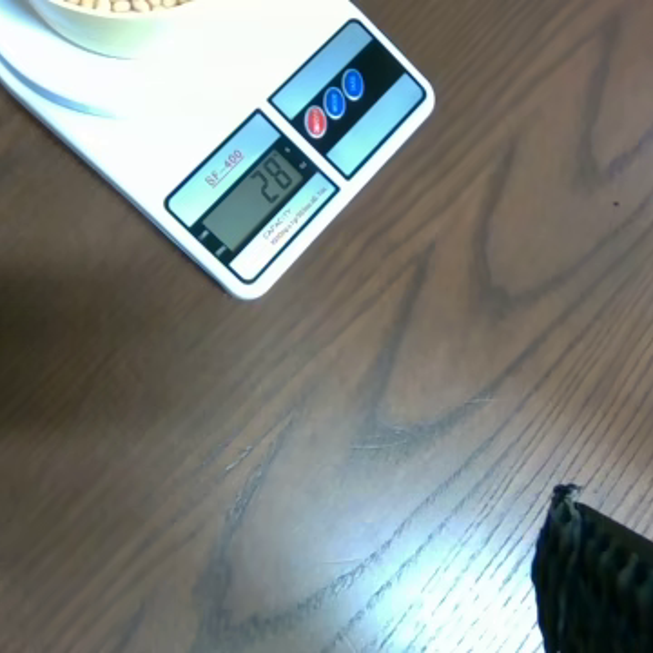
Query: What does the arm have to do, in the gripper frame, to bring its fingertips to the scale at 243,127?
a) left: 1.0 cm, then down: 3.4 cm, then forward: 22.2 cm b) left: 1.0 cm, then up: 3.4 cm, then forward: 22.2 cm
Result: b) left: 1.0 cm, then up: 3.4 cm, then forward: 22.2 cm
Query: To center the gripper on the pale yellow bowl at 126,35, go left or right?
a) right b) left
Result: b) left
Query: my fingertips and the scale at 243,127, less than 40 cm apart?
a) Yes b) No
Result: a) Yes
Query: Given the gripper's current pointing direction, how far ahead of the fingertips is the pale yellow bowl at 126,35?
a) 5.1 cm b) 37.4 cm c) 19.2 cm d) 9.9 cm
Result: c) 19.2 cm
